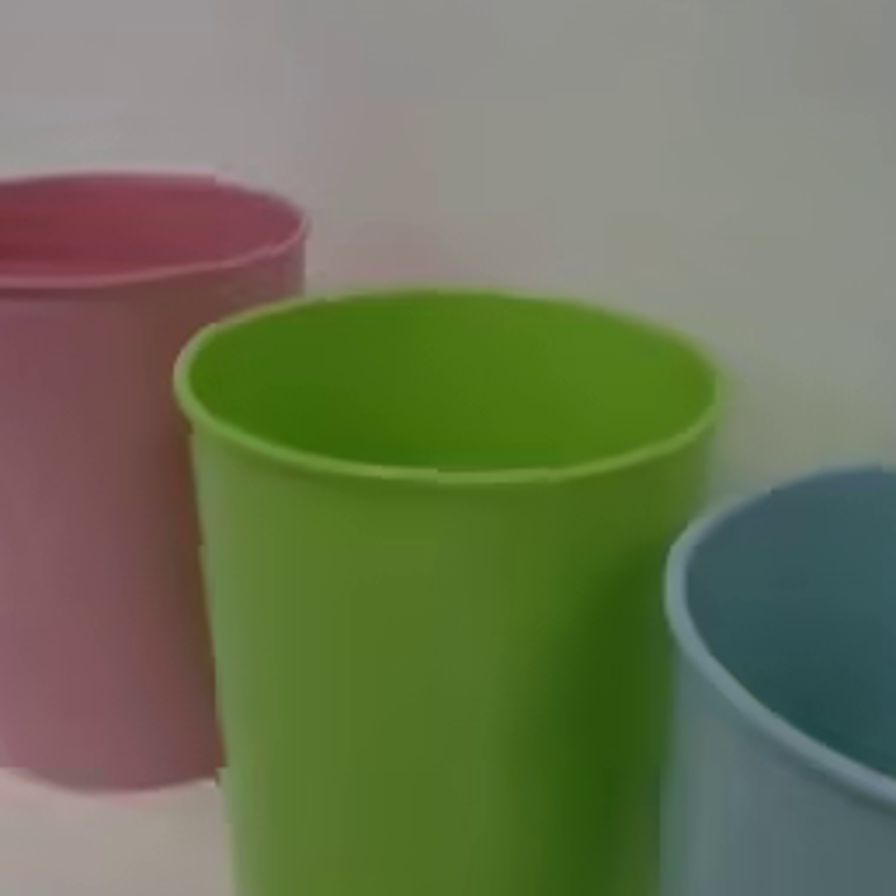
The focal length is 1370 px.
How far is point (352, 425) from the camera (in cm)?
48.3
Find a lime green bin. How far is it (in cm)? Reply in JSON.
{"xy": [439, 651], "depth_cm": 36.8}
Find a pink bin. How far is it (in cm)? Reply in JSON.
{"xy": [39, 355], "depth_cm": 48.1}
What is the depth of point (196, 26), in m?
0.652
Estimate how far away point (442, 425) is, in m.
0.494
